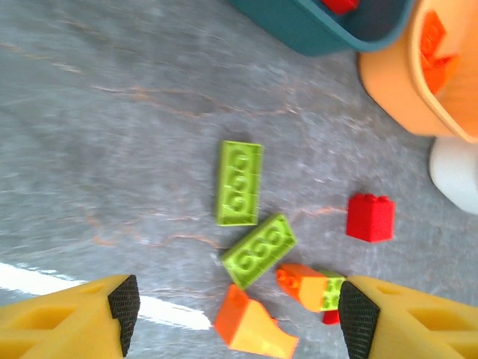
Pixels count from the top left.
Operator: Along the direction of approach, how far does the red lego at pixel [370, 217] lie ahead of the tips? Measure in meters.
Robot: 0.167
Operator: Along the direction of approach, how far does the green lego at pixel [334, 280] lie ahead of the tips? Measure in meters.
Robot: 0.140
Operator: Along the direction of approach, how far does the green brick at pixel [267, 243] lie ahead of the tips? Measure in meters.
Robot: 0.130
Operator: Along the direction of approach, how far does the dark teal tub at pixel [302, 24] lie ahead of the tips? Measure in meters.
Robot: 0.152
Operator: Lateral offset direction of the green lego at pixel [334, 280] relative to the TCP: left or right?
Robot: right
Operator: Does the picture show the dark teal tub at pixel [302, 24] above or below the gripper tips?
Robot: above
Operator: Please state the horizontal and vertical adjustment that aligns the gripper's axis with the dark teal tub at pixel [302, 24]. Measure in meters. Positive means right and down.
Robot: (+0.042, -0.081)
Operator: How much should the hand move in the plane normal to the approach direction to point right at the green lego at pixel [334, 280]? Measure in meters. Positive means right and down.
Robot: (+0.090, +0.133)
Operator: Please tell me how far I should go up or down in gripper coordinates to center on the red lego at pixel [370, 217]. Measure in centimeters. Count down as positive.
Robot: +8.1
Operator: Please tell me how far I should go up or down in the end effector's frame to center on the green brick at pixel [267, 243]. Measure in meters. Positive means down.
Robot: +0.083
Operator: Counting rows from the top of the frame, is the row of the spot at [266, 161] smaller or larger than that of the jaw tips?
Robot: smaller
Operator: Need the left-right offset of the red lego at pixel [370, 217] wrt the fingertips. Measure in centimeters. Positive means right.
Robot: +12.5
